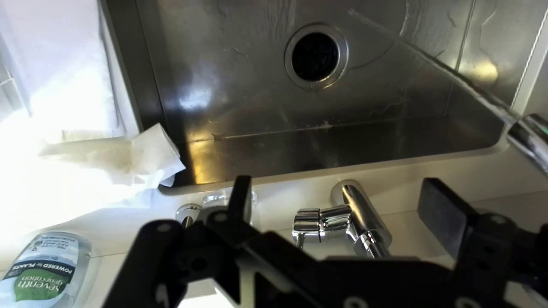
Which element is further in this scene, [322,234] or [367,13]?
[367,13]

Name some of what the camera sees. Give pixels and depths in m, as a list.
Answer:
- drain (316, 56): 0.566 m
- Seventh Generation bottle (43, 270): 0.397 m

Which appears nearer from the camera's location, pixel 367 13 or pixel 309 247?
pixel 309 247

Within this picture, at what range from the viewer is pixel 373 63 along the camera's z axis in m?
0.586

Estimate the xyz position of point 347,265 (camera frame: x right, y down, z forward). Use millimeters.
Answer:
(21, 33, 94)

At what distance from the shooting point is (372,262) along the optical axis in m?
0.095

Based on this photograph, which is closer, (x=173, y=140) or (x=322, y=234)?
(x=322, y=234)

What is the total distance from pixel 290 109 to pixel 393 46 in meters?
0.219

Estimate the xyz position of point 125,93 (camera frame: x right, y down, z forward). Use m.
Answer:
(-0.180, -0.073, 0.374)

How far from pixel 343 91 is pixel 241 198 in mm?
516

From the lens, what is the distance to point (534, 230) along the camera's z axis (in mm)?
514

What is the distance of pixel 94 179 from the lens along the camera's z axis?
14.59 inches

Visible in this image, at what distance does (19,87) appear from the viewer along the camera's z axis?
1.136 ft

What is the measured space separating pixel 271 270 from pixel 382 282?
31 millimetres

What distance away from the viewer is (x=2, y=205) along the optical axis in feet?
1.342

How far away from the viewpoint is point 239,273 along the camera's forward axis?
10.1 centimetres

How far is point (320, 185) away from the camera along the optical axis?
19.34 inches

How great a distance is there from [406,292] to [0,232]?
18.39 inches
